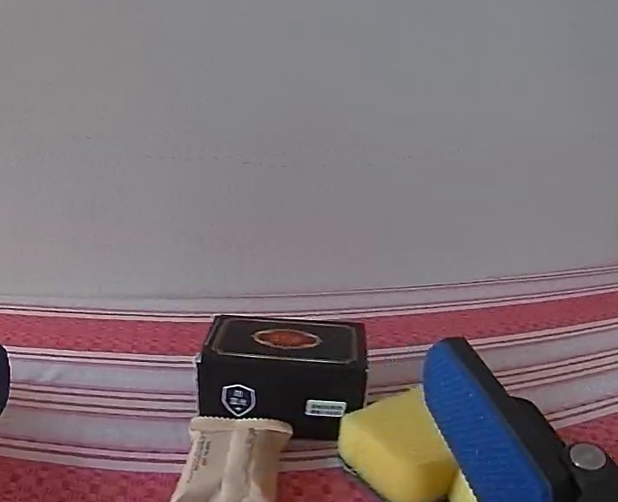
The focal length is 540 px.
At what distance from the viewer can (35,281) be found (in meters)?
0.407

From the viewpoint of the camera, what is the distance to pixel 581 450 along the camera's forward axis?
0.075 metres

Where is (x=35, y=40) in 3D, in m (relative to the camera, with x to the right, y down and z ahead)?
(-0.203, -0.157, 0.343)

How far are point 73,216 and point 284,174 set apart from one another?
0.173 metres

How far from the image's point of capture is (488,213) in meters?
0.490

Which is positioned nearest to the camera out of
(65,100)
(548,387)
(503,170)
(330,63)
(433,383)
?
(433,383)

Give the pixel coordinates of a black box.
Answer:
[279,373]

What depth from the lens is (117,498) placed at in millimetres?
223

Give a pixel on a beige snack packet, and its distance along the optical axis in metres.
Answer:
[226,470], 0.228 metres

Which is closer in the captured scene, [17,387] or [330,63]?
[17,387]

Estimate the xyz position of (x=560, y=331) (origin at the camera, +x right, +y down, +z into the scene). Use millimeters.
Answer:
(208, 69, 406)

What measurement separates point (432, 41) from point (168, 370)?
33.1 centimetres

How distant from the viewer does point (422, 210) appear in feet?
1.544

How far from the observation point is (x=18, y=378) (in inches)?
11.81

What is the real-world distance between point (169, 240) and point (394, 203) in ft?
0.634

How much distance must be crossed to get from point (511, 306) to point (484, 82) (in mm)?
197

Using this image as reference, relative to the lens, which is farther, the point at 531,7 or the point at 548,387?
the point at 531,7

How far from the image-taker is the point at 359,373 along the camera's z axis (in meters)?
0.267

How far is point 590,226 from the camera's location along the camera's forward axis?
0.531 meters
